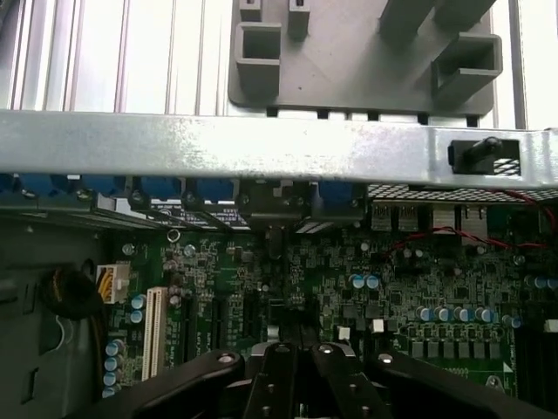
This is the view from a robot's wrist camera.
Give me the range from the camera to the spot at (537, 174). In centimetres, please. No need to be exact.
About 9 centimetres.

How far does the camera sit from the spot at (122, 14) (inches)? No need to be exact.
About 11 inches.

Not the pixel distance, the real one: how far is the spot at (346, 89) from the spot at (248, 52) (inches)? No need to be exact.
About 3 inches.

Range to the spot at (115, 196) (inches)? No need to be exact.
About 5 inches.

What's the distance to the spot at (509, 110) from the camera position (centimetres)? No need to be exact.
About 27 centimetres.

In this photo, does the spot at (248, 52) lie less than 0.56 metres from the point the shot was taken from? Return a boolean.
True

